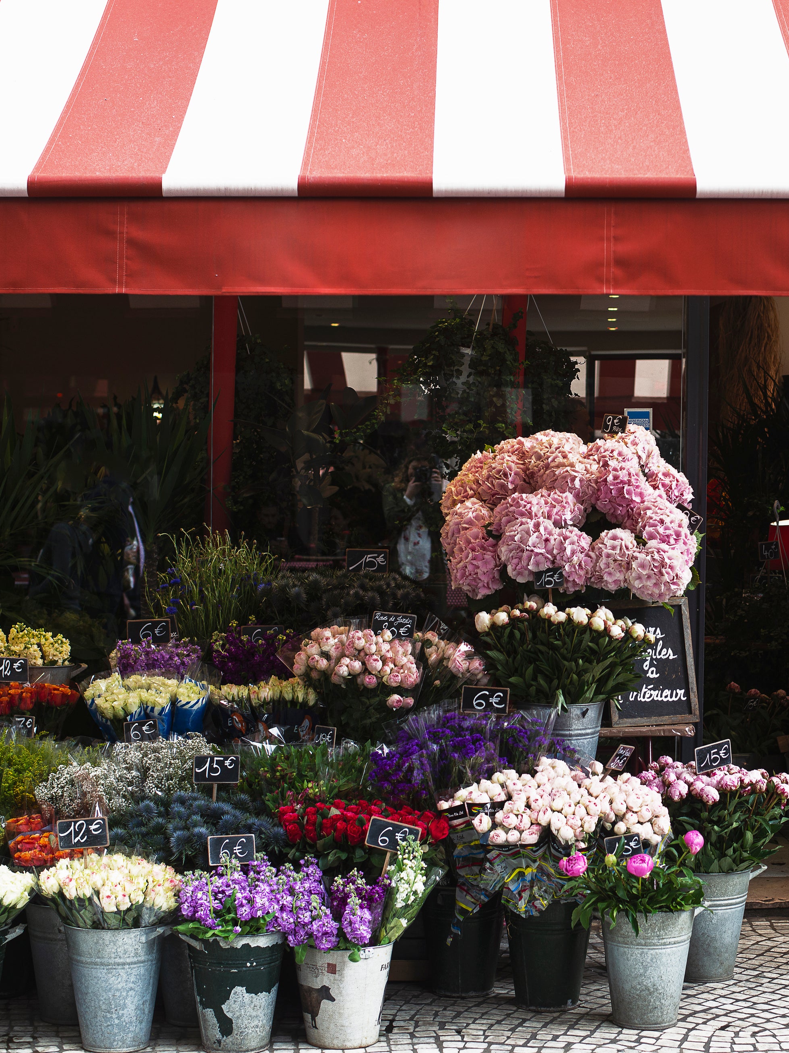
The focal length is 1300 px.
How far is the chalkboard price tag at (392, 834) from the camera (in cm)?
370.7
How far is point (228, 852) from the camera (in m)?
3.689
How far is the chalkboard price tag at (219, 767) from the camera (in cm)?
397.9
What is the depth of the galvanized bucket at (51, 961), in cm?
385.4
